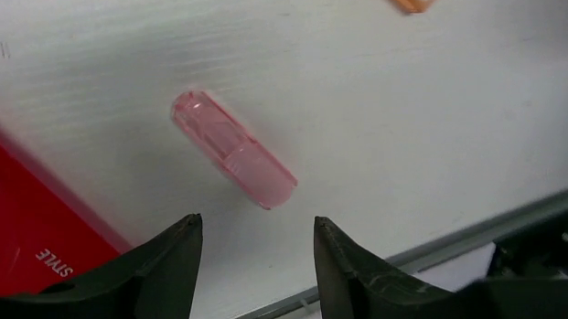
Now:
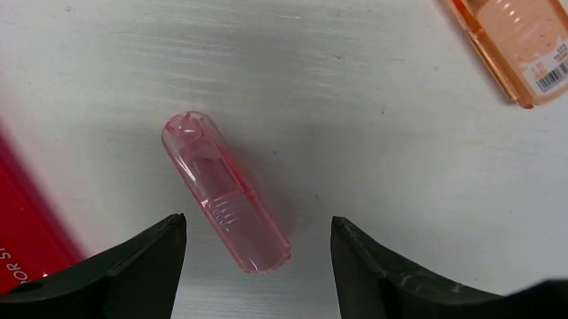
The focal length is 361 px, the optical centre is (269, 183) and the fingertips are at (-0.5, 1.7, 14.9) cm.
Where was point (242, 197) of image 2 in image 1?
[250, 147]
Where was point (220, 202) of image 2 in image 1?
[233, 155]
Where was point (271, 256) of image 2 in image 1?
[284, 189]
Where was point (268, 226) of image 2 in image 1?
[274, 164]
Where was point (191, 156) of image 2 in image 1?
[201, 125]
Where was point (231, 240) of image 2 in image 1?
[249, 184]
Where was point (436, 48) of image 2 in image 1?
out of view
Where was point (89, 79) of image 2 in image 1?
[100, 89]
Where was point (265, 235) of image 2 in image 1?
[275, 171]
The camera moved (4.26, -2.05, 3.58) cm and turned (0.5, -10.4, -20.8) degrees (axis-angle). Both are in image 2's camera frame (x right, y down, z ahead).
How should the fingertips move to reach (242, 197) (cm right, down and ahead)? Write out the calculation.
In image 1: (250, 147)
Lens distortion: small
Without the rotation = (250, 147) rotated by (-0.5, 10.4, 20.8) degrees = (328, 157)
Parallax in x = 328 - 242 = 86 px
Pixels from centre = 328 - 269 = 59 px
Depth = (focal length * move right - pixels from centre * move ahead) / parallax = (361 * 4.26 - 59 * 3.58) / 86 = (1537.86 - 211.22) / 86 = 1326.64 / 86 = 15.4 cm
Right of the camera = (x - centre x) * depth / focal length = (242 - 269) * 15.4 / 361 = -1.2 cm
Down from the camera = (y - centre y) * depth / focal length = (197 - 183) * 15.4 / 361 = 0.6 cm
From the fingertips = (right, down, depth) - fingertips = (-1.2, 0.6, 15.4) - (-0.5, 1.7, 14.9) = (-0.7, -1.1, 0.5) cm
Between the fingers? maybe
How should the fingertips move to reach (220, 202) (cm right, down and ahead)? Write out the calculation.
In image 1: (233, 155)
Lens distortion: small
Without the rotation = (233, 155) rotated by (-0.5, 10.4, 20.8) degrees = (309, 159)
Parallax in x = 309 - 220 = 89 px
Pixels from centre = 309 - 269 = 40 px
Depth = (focal length * move right - pixels from centre * move ahead) / parallax = (361 * 4.26 - 40 * 3.58) / 89 = (1537.86 - 143.2) / 89 = 1394.66 / 89 = 15.7 cm
Right of the camera = (x - centre x) * depth / focal length = (220 - 269) * 15.7 / 361 = -2.1 cm
Down from the camera = (y - centre y) * depth / focal length = (202 - 183) * 15.7 / 361 = 0.8 cm
From the fingertips = (right, down, depth) - fingertips = (-2.1, 0.8, 15.7) - (-0.5, 1.7, 14.9) = (-1.6, -0.9, 0.8) cm
Between the fingers? maybe
